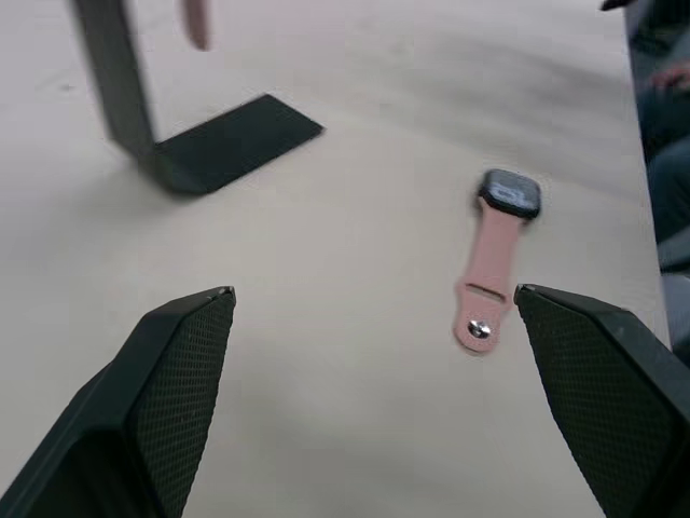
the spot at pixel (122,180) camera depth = 23 centimeters
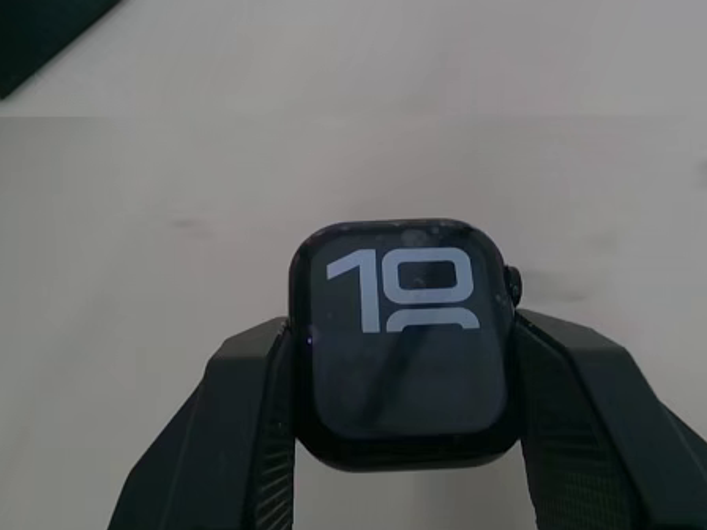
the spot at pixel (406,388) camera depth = 9 centimeters
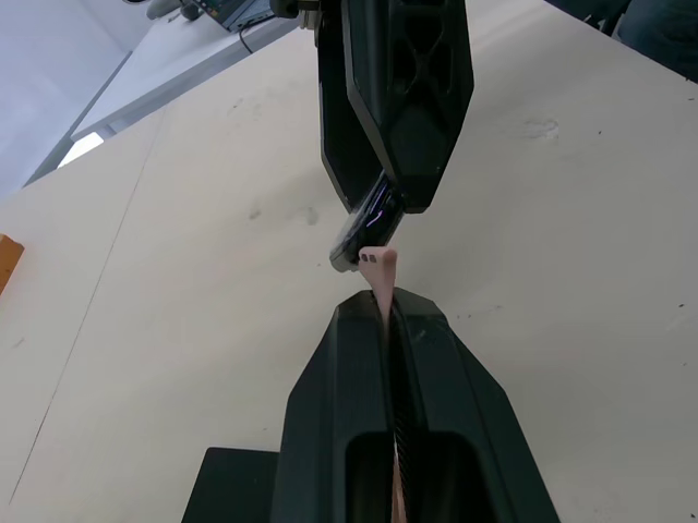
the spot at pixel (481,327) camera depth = 17 centimeters
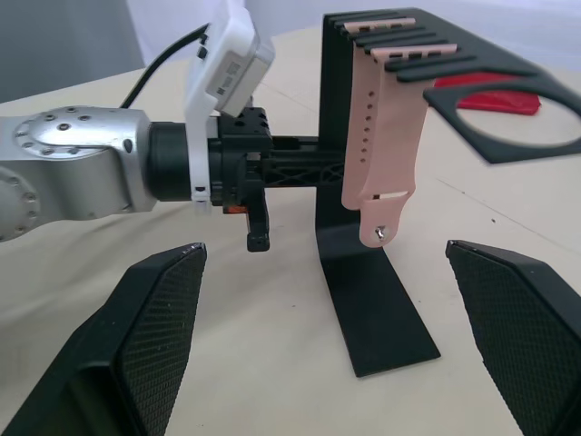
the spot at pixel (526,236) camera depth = 29 centimeters
